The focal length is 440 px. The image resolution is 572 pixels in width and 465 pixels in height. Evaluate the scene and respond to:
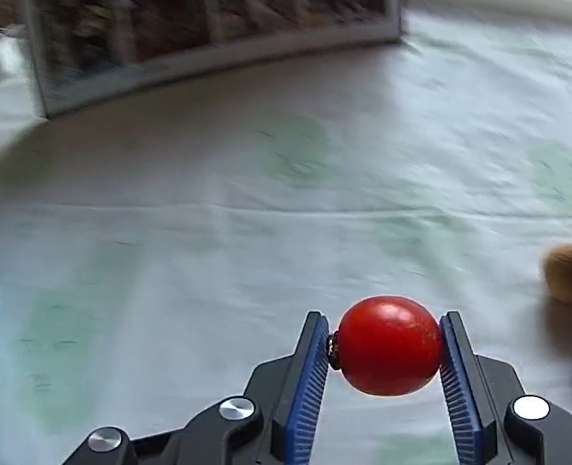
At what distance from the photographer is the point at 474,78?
280 mm

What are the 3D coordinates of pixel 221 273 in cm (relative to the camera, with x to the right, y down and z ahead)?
(-2.8, 1.8, 19.3)

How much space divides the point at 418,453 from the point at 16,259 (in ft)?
0.704

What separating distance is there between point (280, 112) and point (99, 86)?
144 mm

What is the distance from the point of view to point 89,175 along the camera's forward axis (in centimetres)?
24.8

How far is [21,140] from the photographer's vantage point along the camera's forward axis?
0.285 meters

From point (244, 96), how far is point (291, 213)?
112 mm

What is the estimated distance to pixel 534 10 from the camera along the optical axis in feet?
1.133

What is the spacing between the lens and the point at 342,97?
0.895 ft

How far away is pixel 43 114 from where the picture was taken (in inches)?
11.65

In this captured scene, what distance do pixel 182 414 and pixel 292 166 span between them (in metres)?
0.137

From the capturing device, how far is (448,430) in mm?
136

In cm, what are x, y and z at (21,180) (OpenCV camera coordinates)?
(-17.7, -3.1, 25.3)

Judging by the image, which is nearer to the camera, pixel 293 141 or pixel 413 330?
pixel 413 330

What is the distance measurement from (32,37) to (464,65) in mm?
324

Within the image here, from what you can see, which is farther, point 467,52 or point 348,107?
point 467,52

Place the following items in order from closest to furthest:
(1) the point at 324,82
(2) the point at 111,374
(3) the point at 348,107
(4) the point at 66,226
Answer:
(2) the point at 111,374, (4) the point at 66,226, (3) the point at 348,107, (1) the point at 324,82

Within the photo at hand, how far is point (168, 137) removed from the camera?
262 millimetres

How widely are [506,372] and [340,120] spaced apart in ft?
0.655

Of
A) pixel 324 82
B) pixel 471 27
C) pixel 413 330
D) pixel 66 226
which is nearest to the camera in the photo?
pixel 413 330

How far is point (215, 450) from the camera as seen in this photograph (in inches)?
2.72

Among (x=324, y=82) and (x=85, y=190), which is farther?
(x=324, y=82)

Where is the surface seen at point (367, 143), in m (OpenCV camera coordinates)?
(0.045, -0.050, 0.240)
